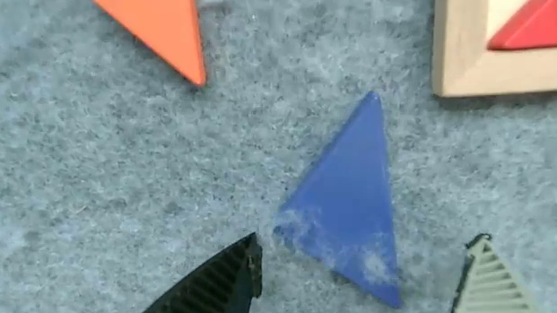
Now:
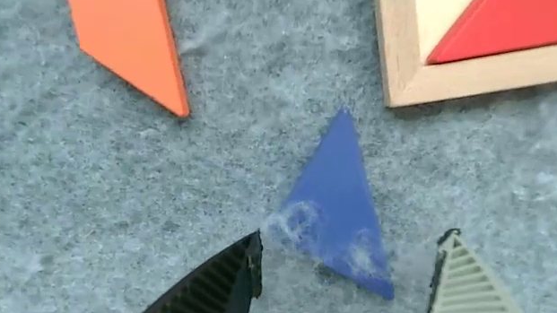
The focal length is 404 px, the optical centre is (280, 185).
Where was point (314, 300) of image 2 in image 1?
[325, 299]
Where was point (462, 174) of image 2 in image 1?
[503, 177]
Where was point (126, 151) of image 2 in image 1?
[128, 119]
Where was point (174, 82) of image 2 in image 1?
[192, 44]
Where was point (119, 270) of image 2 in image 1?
[113, 252]
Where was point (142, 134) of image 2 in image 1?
[148, 100]
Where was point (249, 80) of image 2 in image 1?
[279, 47]
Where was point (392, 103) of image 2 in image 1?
[444, 92]
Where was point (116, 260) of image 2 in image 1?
[110, 241]
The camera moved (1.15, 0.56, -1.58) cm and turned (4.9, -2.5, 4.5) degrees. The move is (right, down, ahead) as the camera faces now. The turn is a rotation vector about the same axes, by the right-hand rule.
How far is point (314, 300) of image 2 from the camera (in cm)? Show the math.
Match in image 1: (325, 299)
Lens distortion: small
Without the rotation = (325, 299) rotated by (-4.9, 2.5, -4.5) degrees = (355, 333)
Disparity in x = 355 - 314 = 41 px
Pixels from centre = 355 - 280 = 75 px
Depth = (focal length * move right - pixels from centre * move ahead) / disparity = (404 * 1.15 - 75 * (-1.58)) / 41 = (464.6 - (-118.5)) / 41 = 583.1 / 41 = 14.2 cm
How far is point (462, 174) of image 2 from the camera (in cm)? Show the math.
Match in image 1: (503, 177)
Lens distortion: small
Without the rotation = (503, 177) rotated by (-4.9, 2.5, -4.5) degrees = (527, 193)
Disparity in x = 527 - 462 = 65 px
Pixels from centre = 527 - 280 = 247 px
Depth = (focal length * move right - pixels from centre * move ahead) / disparity = (404 * 1.15 - 247 * (-1.58)) / 65 = (464.6 - (-390.26)) / 65 = 854.86 / 65 = 13.2 cm
